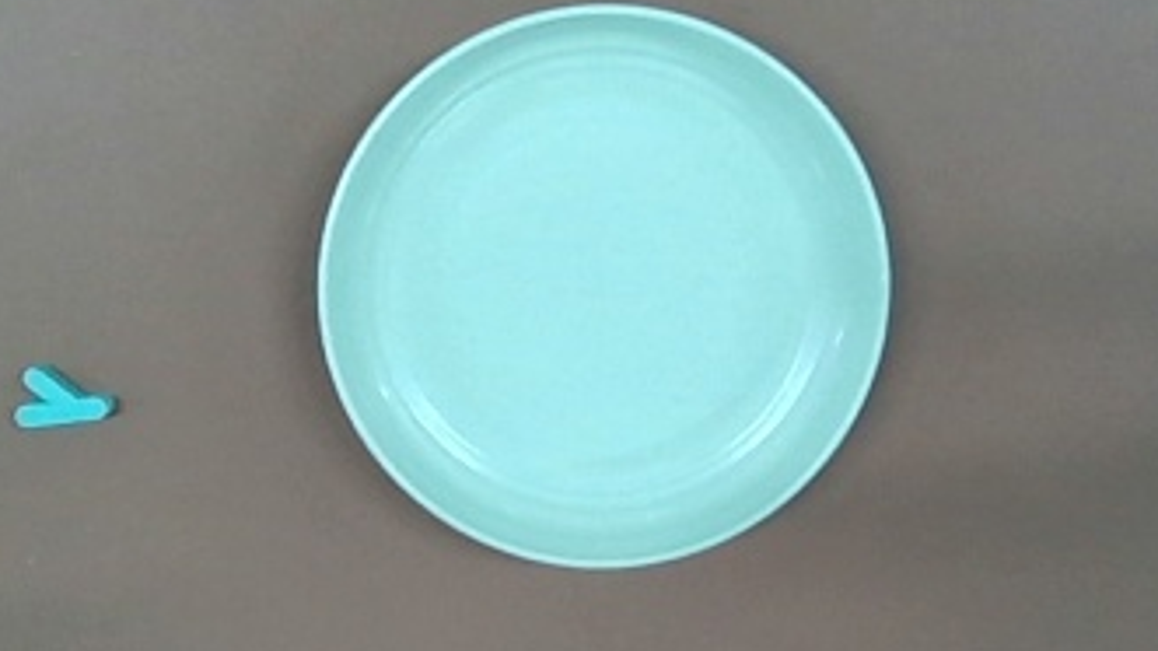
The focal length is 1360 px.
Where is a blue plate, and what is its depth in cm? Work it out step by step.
Pixel: (610, 278)
Edges: (320, 287), (886, 287)
Span in pixels = 886 - 320 = 566 px
Real span: about 19.8 cm
Depth = focal length * real span / span in pixels = 1360 * 19.8 / 566 = 47.6 cm
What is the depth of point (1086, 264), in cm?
49.2
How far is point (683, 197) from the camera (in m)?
0.481
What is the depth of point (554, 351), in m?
0.496
